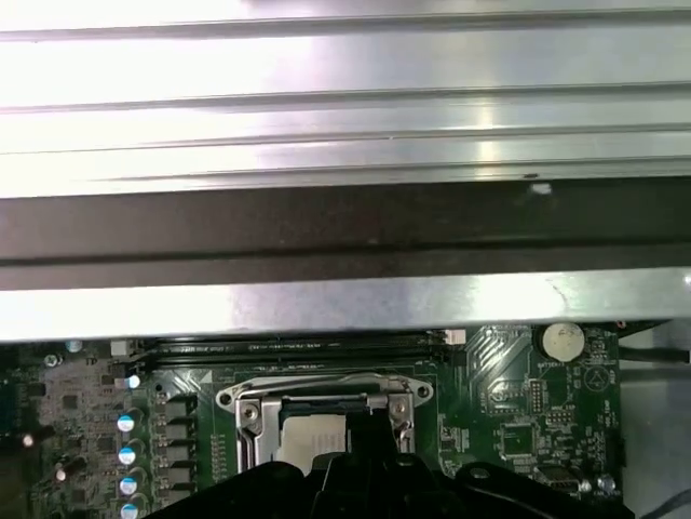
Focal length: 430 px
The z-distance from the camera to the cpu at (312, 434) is 19.6 centimetres.
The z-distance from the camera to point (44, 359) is 20.2 centimetres.
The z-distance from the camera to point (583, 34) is 22.2 centimetres.
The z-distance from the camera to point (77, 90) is 22.0 centimetres.
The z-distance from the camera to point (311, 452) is 19.5 centimetres.
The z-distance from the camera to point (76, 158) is 22.5 centimetres.
